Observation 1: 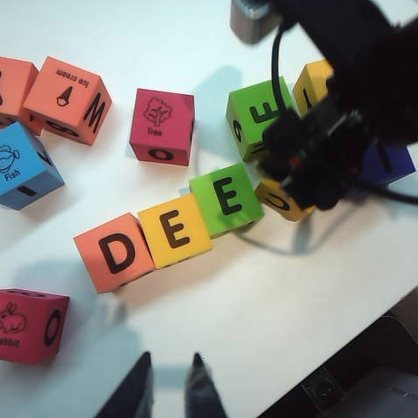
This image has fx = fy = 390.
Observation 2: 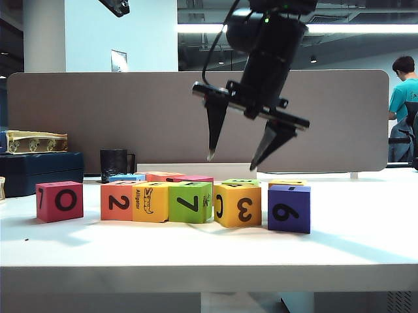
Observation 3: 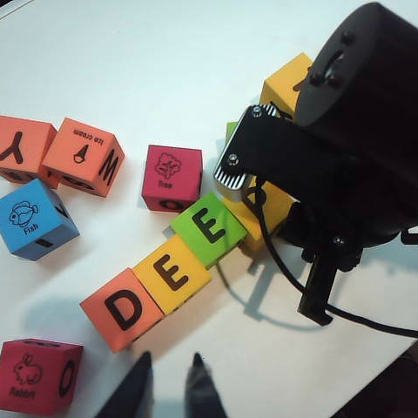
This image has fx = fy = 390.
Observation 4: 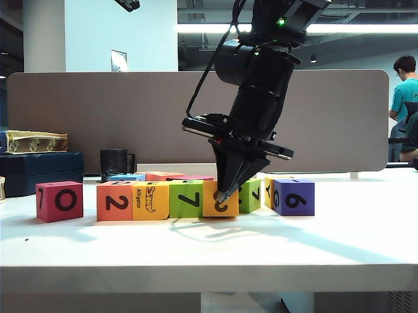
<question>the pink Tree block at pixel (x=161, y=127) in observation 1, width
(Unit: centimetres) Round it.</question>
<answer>Something like 5 cm.</answer>
